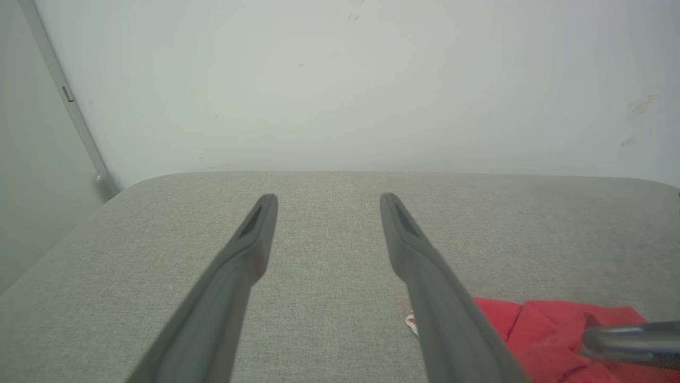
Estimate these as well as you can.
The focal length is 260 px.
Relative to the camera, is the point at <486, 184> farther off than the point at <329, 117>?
No.
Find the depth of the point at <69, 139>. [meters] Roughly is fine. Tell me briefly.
0.61 metres, roughly.
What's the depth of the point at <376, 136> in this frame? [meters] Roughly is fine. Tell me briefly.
That's 0.65 metres.
